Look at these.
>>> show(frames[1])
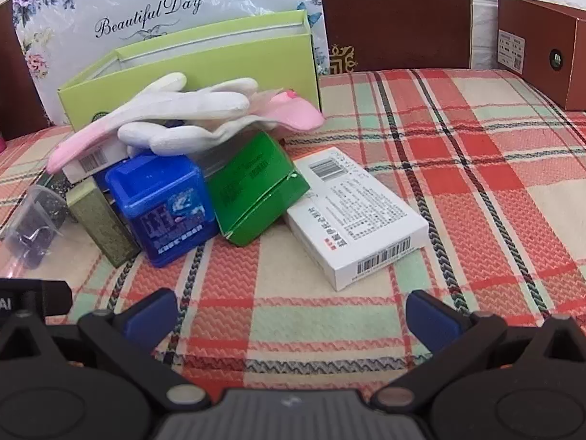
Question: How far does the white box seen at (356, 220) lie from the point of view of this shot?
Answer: 20.6 centimetres

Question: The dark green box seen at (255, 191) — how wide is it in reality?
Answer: 6.1 centimetres

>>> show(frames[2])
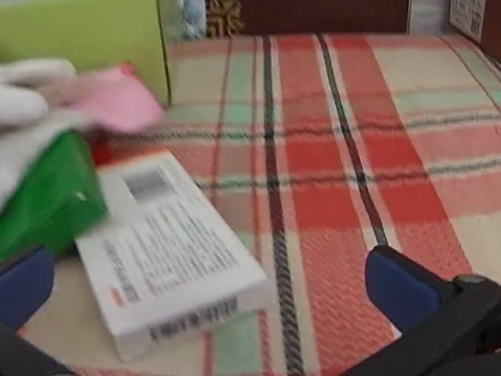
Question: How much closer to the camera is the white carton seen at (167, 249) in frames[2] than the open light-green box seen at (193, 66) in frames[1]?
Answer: 10.0 centimetres

